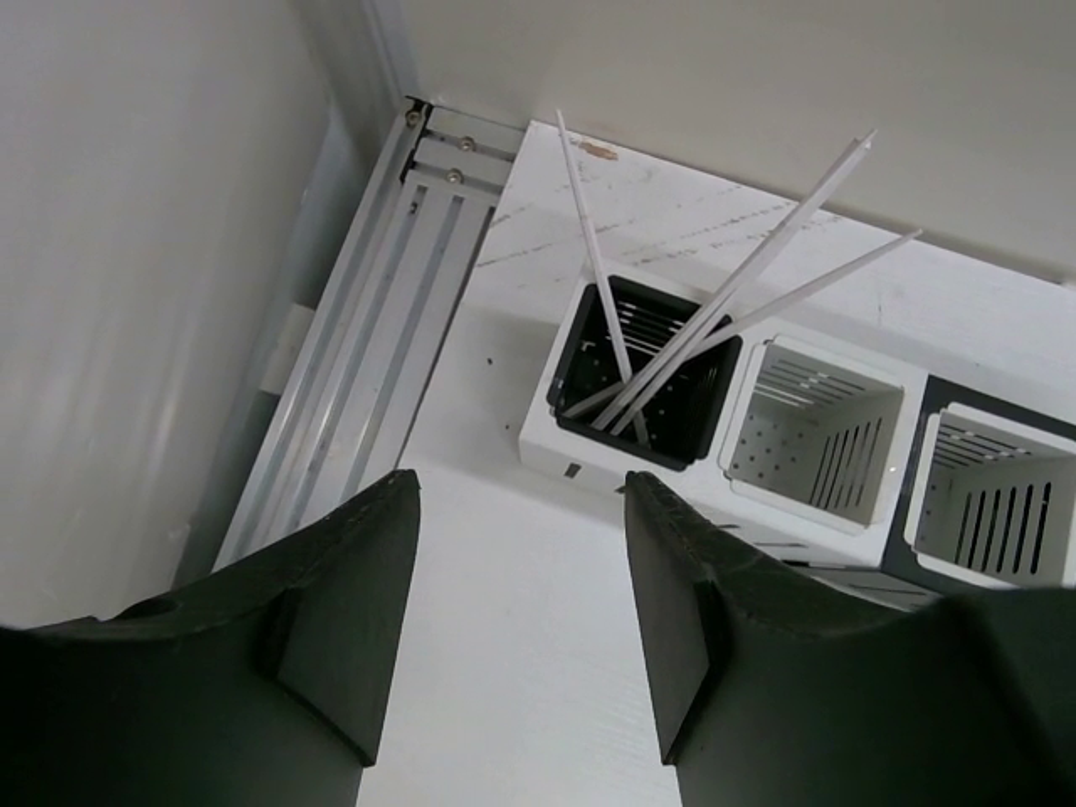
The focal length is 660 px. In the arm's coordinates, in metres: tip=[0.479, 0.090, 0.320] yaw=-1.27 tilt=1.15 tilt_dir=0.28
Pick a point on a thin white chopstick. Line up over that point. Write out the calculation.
Thin white chopstick: pixel (797, 295)
Where the gripper would land: (519, 551)
Offset right in the picture ≈ 0.128 m
Offset up in the picture ≈ 0.107 m
Picture right, in the arm's axes = (cos(yaw), sin(yaw)) = (cos(-1.27), sin(-1.27)) = (0.296, -0.955)
Picture up, in the arm's axes = (-sin(yaw), cos(yaw)) = (0.955, 0.296)
Move = offset right · picture right + offset up · picture up = 0.128 · (0.296, -0.955) + 0.107 · (0.955, 0.296) = (0.140, -0.091) m
New position = tip + move = (0.479, 0.090) + (0.140, -0.091) = (0.619, -0.001) m
Length of the move = √(0.140² + (-0.091)²) = 0.167 m
Lined up to begin with (within 0.02 m)? 0.167 ≥ 0.02, so no
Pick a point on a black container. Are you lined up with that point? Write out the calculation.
Black container: pixel (696, 416)
Where the gripper would land: (519, 551)
Offset right in the picture ≈ 0.094 m
Offset up in the picture ≈ 0.064 m
Picture right, in the arm's axes = (cos(yaw), sin(yaw)) = (cos(-1.27), sin(-1.27)) = (0.296, -0.955)
Picture up, in the arm's axes = (-sin(yaw), cos(yaw)) = (0.955, 0.296)
Move = offset right · picture right + offset up · picture up = 0.094 · (0.296, -0.955) + 0.064 · (0.955, 0.296) = (0.089, -0.071) m
New position = tip + move = (0.479, 0.090) + (0.089, -0.071) = (0.568, 0.019) m
Length of the move = √(0.089² + (-0.071)²) = 0.114 m
Lined up (within 0.02 m)? 0.114 ≥ 0.02, so no
